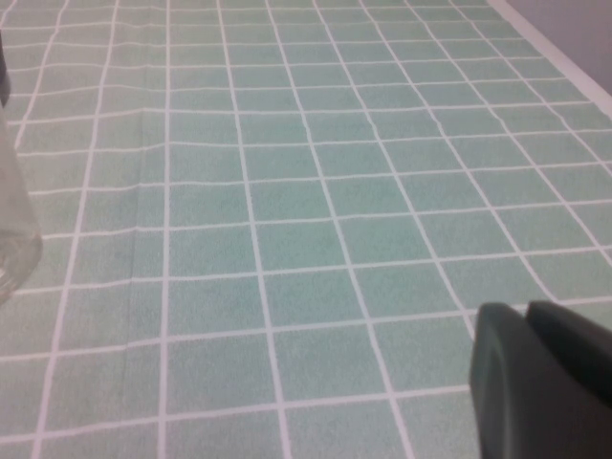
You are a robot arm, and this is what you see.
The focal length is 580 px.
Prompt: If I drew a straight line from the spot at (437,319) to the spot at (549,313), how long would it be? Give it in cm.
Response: 16.8 cm

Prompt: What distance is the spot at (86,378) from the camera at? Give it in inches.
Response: 9.5 in

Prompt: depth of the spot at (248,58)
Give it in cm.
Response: 46.0 cm

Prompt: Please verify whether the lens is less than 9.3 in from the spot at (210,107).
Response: no

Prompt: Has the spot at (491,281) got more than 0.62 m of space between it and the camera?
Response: no

